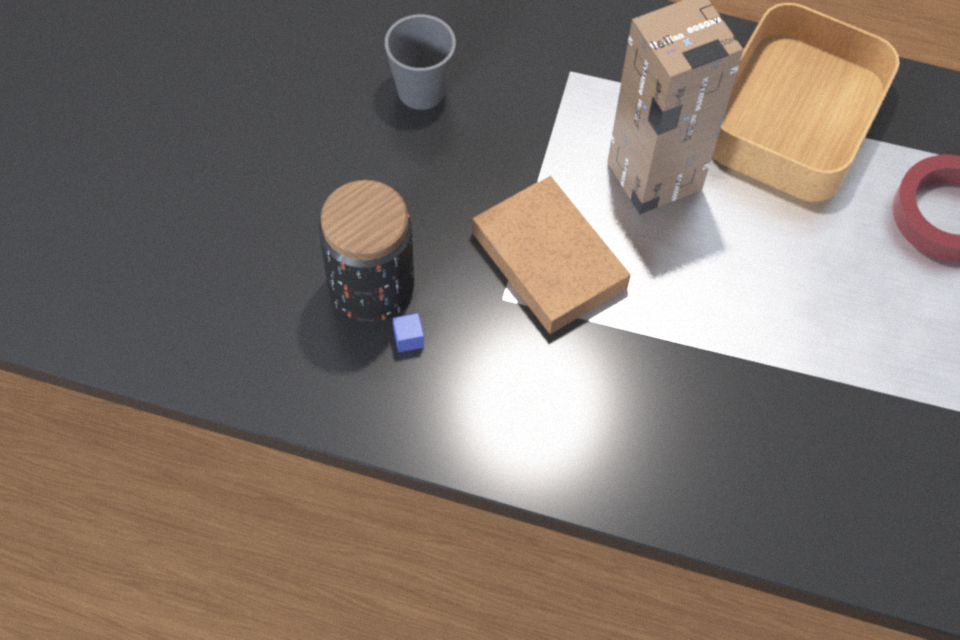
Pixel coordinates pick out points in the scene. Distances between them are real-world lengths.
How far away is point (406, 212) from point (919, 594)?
1.791 ft

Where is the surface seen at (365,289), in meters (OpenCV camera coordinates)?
(-0.101, -0.027, 1.235)

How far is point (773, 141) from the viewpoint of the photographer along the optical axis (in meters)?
1.396

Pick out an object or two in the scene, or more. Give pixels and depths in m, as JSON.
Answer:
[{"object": "bin", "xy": [804, 101], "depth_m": 1.420}, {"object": "cube", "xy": [408, 332], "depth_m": 1.266}]

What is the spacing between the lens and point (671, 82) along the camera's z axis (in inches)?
46.15

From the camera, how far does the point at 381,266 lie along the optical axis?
1.205 m

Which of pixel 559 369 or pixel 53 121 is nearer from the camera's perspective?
pixel 559 369

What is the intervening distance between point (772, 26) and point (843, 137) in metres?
0.143

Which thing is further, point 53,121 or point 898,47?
point 898,47

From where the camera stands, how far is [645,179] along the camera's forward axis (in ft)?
4.285

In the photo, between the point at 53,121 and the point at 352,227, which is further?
the point at 53,121

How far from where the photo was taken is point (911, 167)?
1.360m

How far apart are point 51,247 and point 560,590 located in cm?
95.6

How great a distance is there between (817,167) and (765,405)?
0.268 m

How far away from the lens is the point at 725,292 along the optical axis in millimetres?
1319

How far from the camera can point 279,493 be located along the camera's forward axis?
80.58 inches

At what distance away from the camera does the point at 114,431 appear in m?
2.087

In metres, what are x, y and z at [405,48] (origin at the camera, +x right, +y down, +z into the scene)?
(-0.075, -0.272, 1.395)
